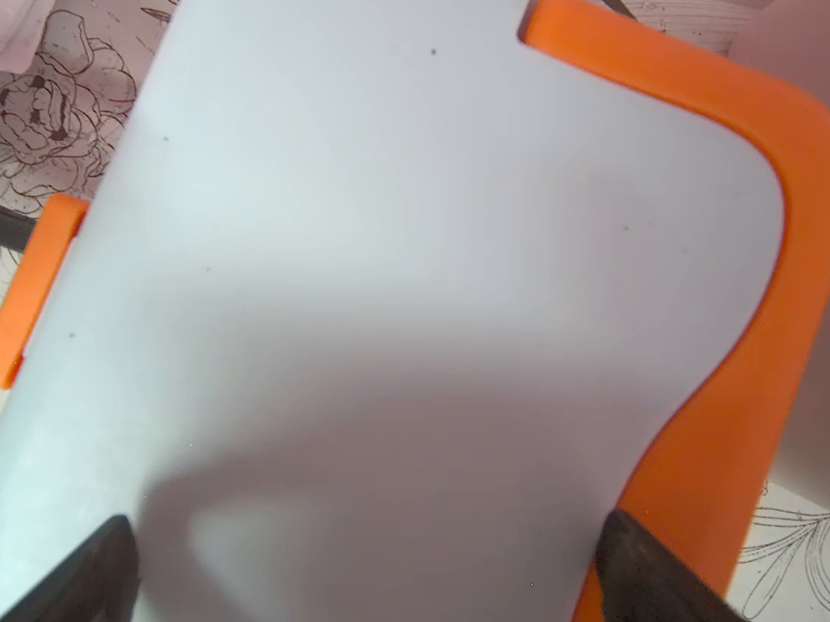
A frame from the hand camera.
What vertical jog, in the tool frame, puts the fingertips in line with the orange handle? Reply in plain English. Just 54 mm up.
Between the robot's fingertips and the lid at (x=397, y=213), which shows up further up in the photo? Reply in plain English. In the photo, the lid at (x=397, y=213) appears further up.
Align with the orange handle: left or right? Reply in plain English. The answer is right.
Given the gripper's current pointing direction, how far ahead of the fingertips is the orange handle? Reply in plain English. That'd be 37 mm.
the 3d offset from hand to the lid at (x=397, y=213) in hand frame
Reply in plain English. 6 mm right, 51 mm up and 32 mm forward to reach the lid.
